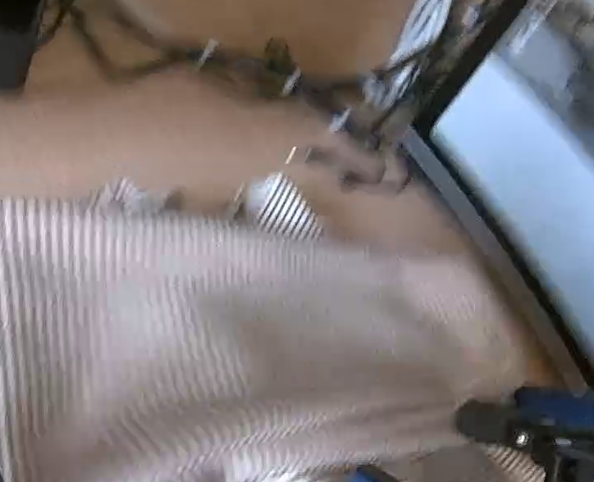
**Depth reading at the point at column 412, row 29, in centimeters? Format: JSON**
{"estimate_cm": 49.0}

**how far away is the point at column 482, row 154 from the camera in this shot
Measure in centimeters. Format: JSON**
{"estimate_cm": 45.2}

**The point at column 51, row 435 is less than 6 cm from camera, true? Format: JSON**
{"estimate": false}

